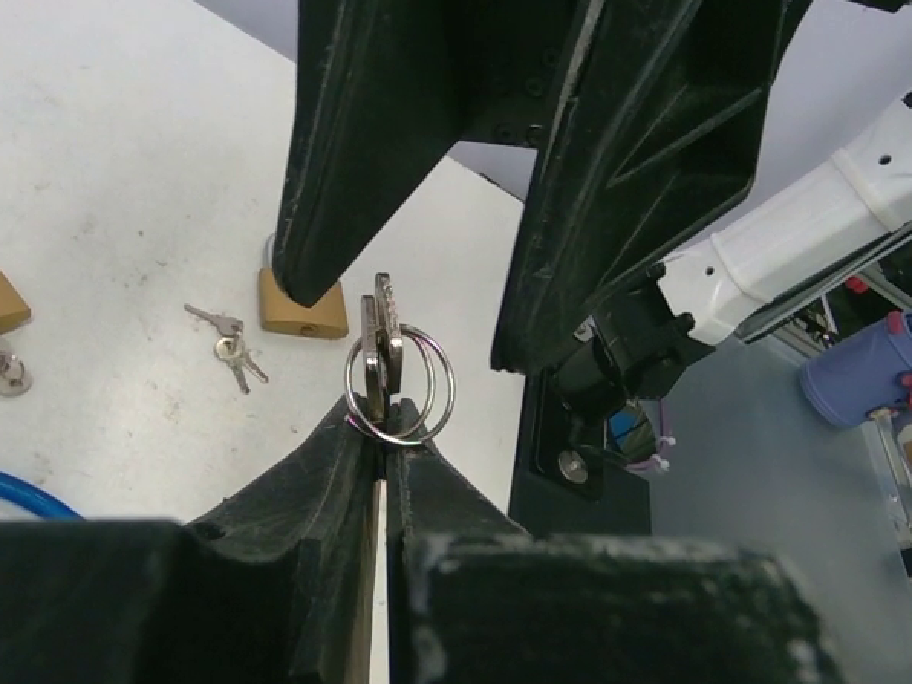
The along-axis distance from the fingertips to the key near 228,326 works out to 0.222 m.
To reach the key near 228,326, the hand has to go left.
